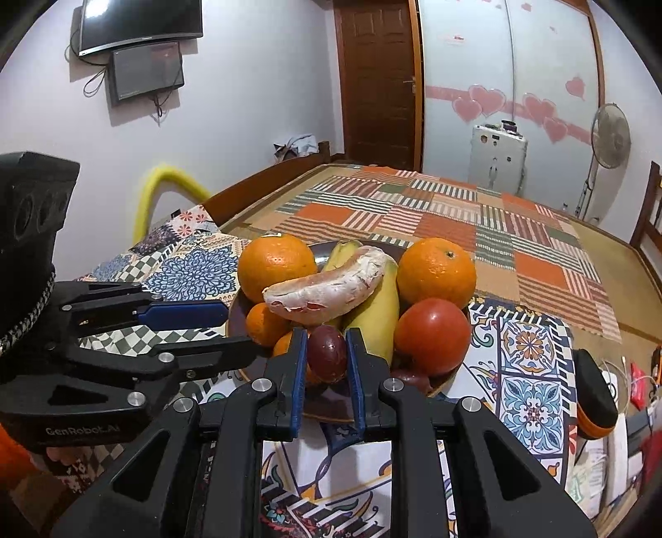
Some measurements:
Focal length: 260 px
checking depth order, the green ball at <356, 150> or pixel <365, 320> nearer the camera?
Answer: I don't see the green ball anywhere in the frame.
Which is the closer of the two, pixel <133, 369> or the dark red fruit at <327, 359>?
Answer: Pixel <133, 369>.
